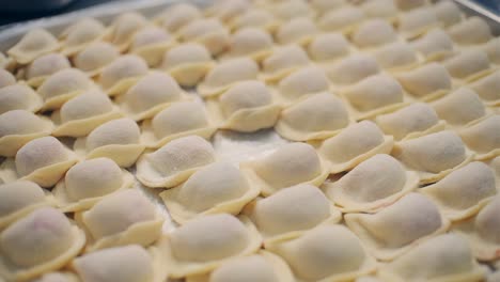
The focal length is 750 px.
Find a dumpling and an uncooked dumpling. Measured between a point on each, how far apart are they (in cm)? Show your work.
Dumpling: at (211, 247), depth ~ 43.9 cm
Uncooked dumpling: at (399, 225), depth ~ 45.3 cm
Offset across the image ~ 11.4 cm
Depth offset = 45.3 - 43.9 = 1.4 cm
Total distance = sqrt(offset across the image**2 + depth offset**2) = sqrt(11.4**2 + 1.4**2) = 11.5 cm
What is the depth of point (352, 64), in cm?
58.0
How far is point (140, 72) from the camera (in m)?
0.572
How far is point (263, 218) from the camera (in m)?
0.467
